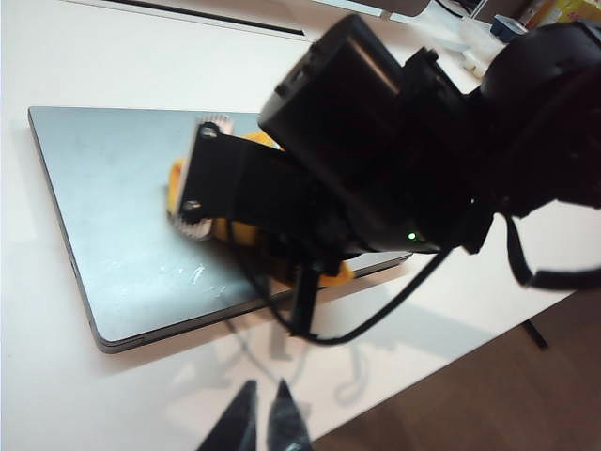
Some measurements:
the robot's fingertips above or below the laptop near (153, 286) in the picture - below
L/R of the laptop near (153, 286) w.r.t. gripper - left
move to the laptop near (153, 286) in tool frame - 0.105 m to the left / 0.109 m down / 0.185 m forward
